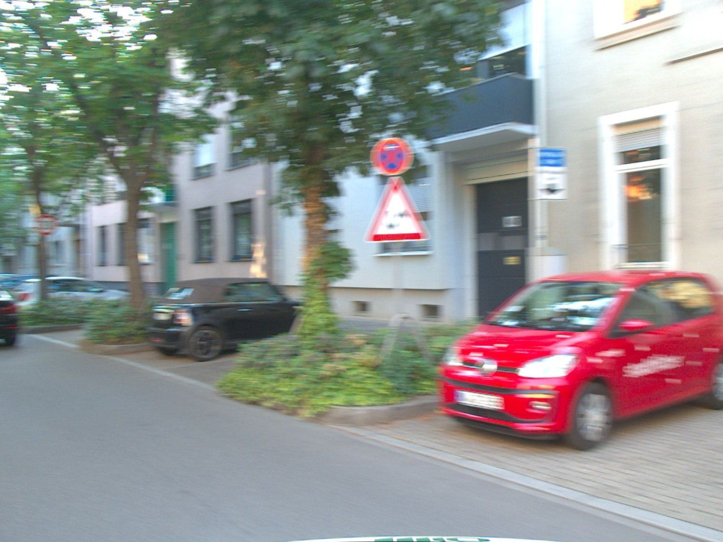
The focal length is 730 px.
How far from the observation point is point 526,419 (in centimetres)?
625

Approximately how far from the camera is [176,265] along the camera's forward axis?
3055 cm

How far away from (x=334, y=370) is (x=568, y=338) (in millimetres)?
2737

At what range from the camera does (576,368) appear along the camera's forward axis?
6.18 m

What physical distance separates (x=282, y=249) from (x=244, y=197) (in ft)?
10.4

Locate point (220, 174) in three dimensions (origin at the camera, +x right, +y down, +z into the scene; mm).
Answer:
(-4979, -3243, 26010)

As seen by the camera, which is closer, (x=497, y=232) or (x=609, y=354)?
(x=609, y=354)

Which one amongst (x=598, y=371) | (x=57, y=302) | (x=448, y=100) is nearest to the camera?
(x=598, y=371)

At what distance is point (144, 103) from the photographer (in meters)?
15.8

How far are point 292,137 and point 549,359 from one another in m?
4.73

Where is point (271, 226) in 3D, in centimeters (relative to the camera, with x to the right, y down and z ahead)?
(-278, -130, 2285)

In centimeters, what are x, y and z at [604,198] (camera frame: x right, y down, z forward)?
(432, -123, 1280)

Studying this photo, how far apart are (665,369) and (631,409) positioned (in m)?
0.63

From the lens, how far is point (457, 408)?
687 centimetres

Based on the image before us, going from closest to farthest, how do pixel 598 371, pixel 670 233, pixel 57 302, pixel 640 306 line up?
1. pixel 598 371
2. pixel 640 306
3. pixel 670 233
4. pixel 57 302

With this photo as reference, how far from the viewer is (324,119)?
1017cm

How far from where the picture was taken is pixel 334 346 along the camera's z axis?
908 centimetres

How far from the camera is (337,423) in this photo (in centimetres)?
792

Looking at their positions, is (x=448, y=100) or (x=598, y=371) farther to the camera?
(x=448, y=100)

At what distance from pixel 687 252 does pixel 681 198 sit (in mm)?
833

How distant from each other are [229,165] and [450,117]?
566 inches

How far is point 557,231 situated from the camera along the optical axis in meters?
13.7

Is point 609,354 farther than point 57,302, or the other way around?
point 57,302
